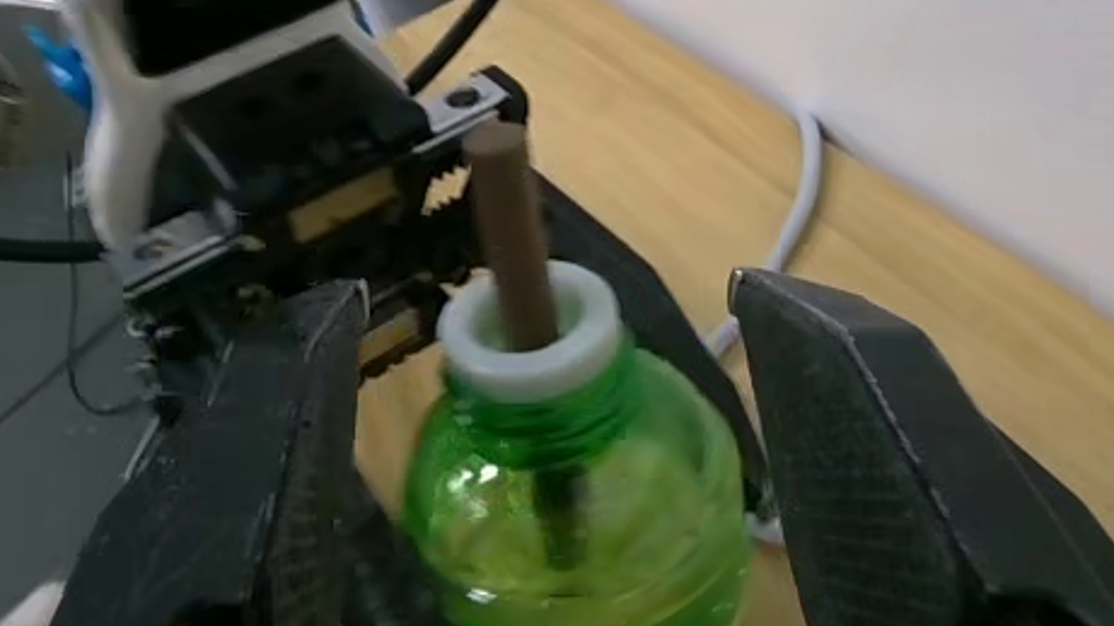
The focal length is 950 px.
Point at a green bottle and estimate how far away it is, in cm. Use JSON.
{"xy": [576, 508], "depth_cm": 11.2}
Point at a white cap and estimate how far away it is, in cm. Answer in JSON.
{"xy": [576, 358], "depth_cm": 10.7}
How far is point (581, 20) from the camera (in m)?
0.574
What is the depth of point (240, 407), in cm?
7.2
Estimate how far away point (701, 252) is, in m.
0.395
